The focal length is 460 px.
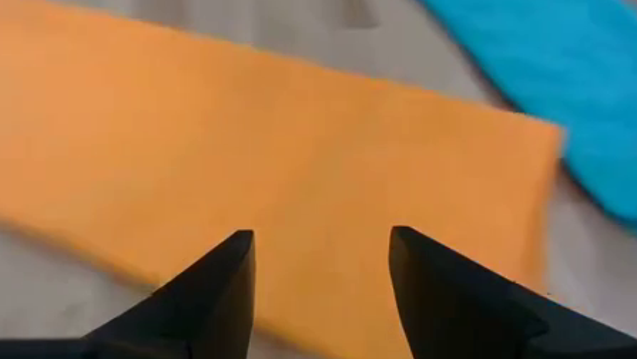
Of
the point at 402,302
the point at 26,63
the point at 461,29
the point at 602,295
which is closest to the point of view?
the point at 402,302

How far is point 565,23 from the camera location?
0.338 metres

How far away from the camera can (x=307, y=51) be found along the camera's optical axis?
30.2 centimetres

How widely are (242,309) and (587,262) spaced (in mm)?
207

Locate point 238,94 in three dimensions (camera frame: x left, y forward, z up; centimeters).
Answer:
(4.8, 27.0, 5.0)

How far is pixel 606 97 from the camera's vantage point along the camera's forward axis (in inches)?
11.53

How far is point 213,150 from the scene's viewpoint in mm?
245

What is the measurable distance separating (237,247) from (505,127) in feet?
0.718

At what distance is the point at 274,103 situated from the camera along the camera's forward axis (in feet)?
0.881

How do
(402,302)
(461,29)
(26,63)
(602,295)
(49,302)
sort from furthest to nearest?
(461,29), (26,63), (602,295), (49,302), (402,302)

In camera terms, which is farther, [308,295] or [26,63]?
[26,63]

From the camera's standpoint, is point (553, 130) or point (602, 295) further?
point (553, 130)

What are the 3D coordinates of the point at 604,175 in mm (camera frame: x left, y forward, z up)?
(-151, 258, 2)

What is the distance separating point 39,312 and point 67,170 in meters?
0.074

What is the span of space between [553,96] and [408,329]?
0.240 metres

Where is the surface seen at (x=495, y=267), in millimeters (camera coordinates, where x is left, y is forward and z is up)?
(-82, 225, -41)

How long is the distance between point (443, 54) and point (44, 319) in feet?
0.908

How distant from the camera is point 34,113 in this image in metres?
0.245

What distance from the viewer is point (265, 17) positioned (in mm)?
318

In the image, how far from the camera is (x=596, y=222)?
24.9cm

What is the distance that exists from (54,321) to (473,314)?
0.179 metres

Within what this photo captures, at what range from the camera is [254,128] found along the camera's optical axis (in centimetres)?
25.6
